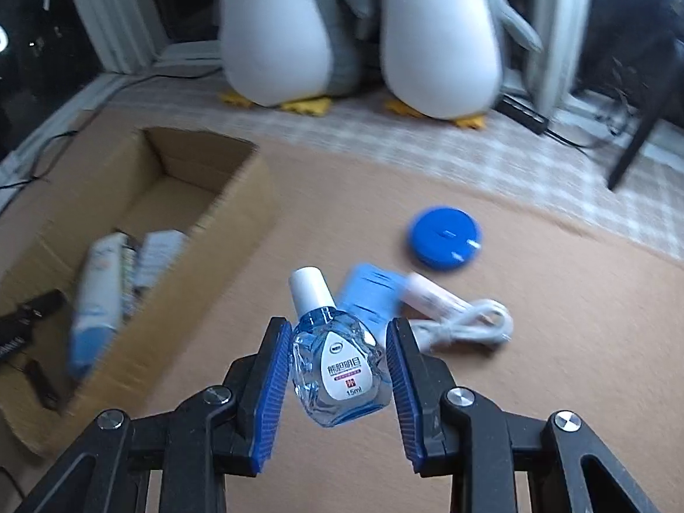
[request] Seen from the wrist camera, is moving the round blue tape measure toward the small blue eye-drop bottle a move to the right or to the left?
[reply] left
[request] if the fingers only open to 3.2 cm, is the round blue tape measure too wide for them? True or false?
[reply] true
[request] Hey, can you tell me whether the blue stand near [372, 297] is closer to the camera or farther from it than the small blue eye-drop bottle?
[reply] farther
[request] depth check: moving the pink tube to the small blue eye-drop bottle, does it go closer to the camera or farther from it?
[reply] closer
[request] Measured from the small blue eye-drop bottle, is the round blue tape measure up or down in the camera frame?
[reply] up
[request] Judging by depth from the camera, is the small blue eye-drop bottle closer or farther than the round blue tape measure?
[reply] closer
